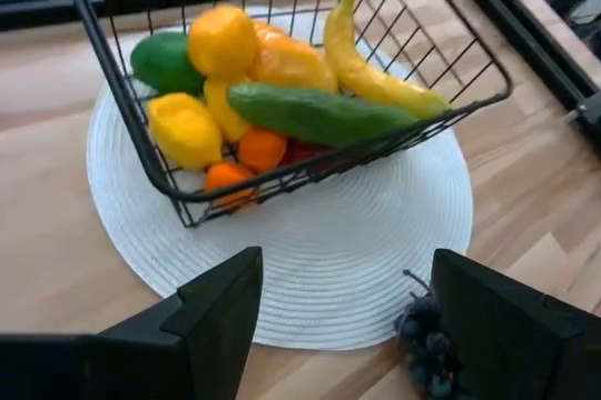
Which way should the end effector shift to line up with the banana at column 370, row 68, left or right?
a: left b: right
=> b
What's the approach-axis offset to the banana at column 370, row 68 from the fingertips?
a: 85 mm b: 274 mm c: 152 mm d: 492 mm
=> b
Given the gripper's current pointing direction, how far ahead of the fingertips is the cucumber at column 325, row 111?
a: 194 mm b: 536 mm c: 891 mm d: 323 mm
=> a
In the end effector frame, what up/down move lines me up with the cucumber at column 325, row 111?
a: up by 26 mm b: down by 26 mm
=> a
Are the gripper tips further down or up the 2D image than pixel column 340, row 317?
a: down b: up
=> b
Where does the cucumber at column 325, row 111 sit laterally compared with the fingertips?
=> Left by 8 mm.
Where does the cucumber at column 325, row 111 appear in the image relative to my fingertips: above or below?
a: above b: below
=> a
